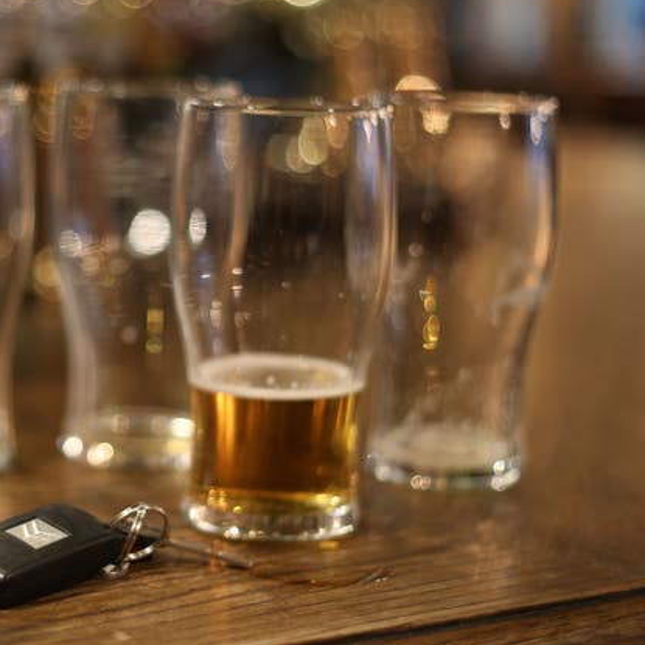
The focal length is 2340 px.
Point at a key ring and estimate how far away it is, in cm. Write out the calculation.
Location: (132, 536)
Edge pixels: (114, 577), (151, 505)
Apparent span = √((151 − 114)² + (577 − 505)²) = 81 px
True span ≈ 2.6 cm
Distance = focal length × true span ÷ apparent span = 2340 × 2.6 ÷ 81 = 75.1 cm
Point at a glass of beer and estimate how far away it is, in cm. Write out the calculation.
Location: (280, 308)
Edge pixels: (271, 538), (286, 103)
Apparent span = √((286 − 271)² + (538 − 103)²) = 435 px
True span ≈ 14.7 cm
Distance = focal length × true span ÷ apparent span = 2340 × 14.7 ÷ 435 = 79.1 cm
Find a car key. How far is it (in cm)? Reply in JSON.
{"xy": [39, 557], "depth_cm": 73.5}
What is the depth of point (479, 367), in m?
0.892
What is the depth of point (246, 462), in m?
0.795
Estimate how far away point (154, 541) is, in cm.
77.9
